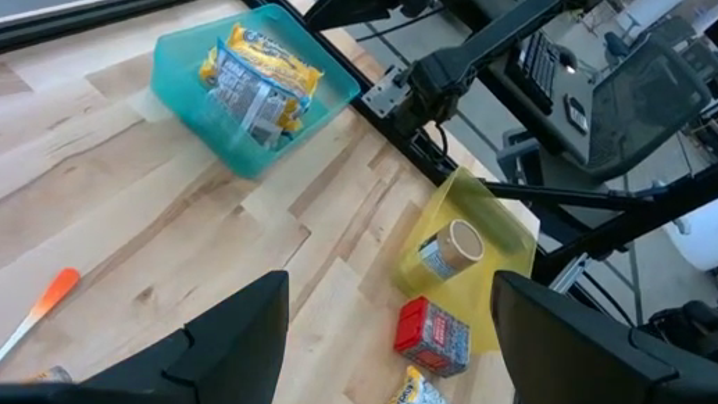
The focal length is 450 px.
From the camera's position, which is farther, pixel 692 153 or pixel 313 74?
pixel 692 153

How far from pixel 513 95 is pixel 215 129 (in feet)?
2.749

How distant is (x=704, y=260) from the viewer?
4103mm

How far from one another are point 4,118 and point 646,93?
214.1 cm

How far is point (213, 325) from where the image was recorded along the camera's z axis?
0.075 metres

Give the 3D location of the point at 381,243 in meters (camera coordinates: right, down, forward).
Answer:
(0.031, 0.058, 0.629)

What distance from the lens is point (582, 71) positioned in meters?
1.546

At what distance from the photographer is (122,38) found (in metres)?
0.553

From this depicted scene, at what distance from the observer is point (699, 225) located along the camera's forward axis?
400.8 centimetres

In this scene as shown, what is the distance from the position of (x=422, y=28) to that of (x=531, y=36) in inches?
82.87

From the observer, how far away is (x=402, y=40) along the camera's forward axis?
9.713 feet

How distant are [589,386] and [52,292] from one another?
1.350ft

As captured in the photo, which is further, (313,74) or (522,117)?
(522,117)

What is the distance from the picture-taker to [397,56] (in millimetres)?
2850

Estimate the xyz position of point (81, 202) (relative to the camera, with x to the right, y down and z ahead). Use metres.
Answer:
(-0.261, 0.000, 0.416)

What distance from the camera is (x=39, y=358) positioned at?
0.335 m

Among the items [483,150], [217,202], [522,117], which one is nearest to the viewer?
[217,202]

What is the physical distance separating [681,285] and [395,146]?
12.844 feet

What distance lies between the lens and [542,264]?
0.787 m

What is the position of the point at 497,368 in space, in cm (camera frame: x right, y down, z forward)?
(19.6, 23.5, 63.1)

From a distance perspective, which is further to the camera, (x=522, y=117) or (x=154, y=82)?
(x=522, y=117)

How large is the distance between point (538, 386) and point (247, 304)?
5.8cm

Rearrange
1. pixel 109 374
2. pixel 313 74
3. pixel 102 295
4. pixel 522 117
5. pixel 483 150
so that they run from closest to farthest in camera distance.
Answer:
pixel 109 374
pixel 102 295
pixel 313 74
pixel 522 117
pixel 483 150
